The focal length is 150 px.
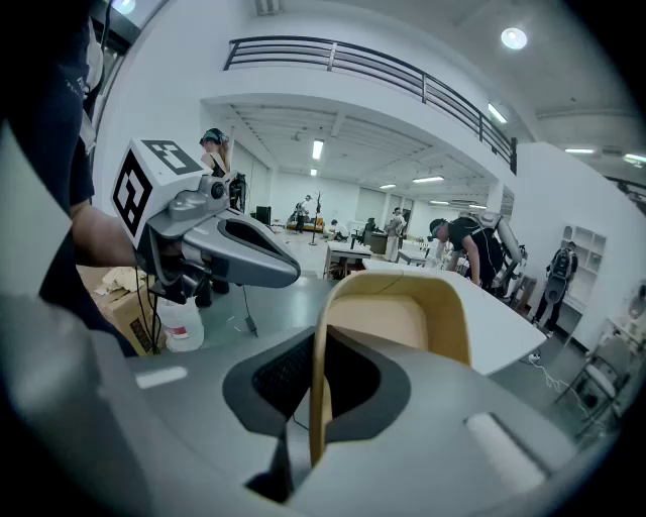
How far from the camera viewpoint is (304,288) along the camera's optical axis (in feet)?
6.684

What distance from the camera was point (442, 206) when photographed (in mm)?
5147

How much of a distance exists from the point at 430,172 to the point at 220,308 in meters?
5.538

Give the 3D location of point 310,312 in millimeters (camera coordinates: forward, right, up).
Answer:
(1594, -144, -637)

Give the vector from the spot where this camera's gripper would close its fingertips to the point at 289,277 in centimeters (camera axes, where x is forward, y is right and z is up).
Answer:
(2.5, -2.3, 3.3)

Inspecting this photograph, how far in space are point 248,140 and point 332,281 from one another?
403.4cm

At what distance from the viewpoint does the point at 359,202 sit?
5755 mm

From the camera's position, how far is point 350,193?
576.9 centimetres

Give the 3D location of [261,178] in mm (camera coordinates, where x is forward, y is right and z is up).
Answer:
(5033, -2257, 2778)

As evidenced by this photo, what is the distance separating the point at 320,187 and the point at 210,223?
623.7 cm

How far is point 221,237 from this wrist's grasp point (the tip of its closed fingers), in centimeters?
10.6

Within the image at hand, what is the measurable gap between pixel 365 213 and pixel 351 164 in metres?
1.990

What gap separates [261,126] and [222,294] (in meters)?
3.551

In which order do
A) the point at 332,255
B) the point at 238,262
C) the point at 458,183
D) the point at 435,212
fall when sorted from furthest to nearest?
the point at 435,212 > the point at 458,183 > the point at 332,255 > the point at 238,262

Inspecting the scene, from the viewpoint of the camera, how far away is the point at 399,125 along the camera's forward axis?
188.5 cm

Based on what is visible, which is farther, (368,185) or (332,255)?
(368,185)

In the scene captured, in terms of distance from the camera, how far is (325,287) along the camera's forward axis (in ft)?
6.925

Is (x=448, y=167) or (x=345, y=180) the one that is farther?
(x=345, y=180)

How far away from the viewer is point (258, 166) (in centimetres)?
456.0

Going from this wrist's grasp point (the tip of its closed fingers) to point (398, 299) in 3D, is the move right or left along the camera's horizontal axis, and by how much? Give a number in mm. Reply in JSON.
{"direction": "right", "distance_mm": 83}

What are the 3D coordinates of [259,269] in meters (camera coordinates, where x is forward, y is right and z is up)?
(0.120, -0.052, -0.012)

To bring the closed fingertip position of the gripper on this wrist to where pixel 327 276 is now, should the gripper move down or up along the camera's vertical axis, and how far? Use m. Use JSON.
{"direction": "down", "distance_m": 0.309}

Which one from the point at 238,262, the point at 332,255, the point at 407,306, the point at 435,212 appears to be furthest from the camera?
the point at 435,212

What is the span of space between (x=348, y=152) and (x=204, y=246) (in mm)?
4718

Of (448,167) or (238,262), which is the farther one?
(448,167)

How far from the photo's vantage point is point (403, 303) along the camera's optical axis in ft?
0.472

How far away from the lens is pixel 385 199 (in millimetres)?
5637
